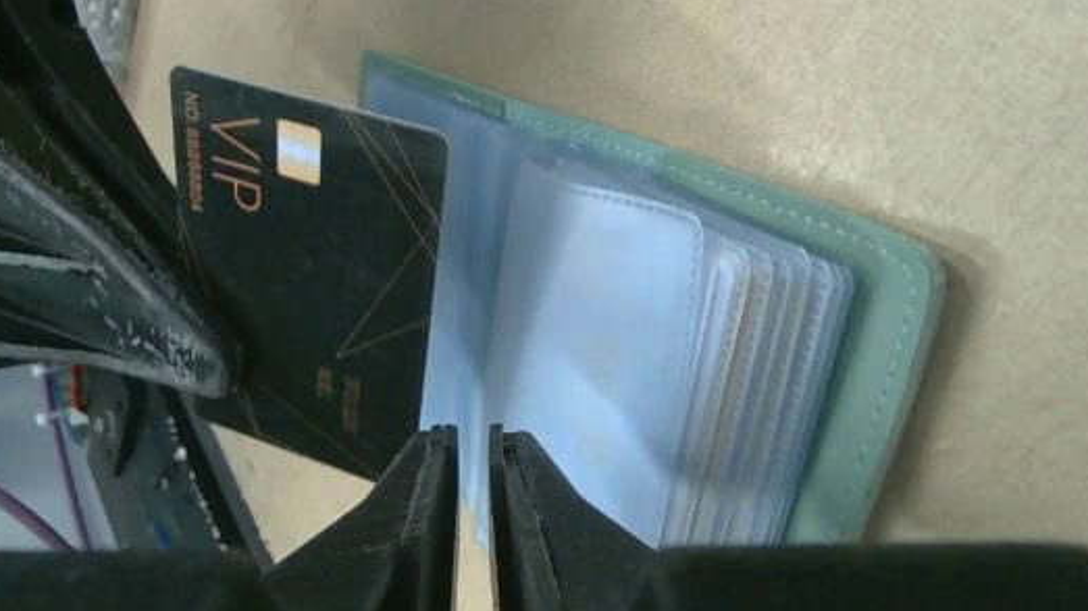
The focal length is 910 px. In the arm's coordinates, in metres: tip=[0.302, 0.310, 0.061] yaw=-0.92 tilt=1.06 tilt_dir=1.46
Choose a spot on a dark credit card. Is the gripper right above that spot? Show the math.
Dark credit card: pixel (306, 175)
Where the gripper would land: (608, 429)
Offset right in the picture: about -0.036 m
Offset up in the picture: about 0.047 m
Picture right, in the arm's axes = (cos(yaw), sin(yaw)) = (cos(-0.92), sin(-0.92)) = (0.606, -0.796)
Picture up, in the arm's axes = (-sin(yaw), cos(yaw)) = (0.796, 0.606)
Move = offset right * picture right + offset up * picture up = -0.036 * (0.606, -0.796) + 0.047 * (0.796, 0.606) = (0.016, 0.057) m
New position = tip + move = (0.302, 0.310) + (0.016, 0.057) = (0.318, 0.367) m
Length of the move = sqrt(0.016^2 + 0.057^2) = 0.059 m
Lined up (within 0.02 m)? 0.059 >= 0.02, so no
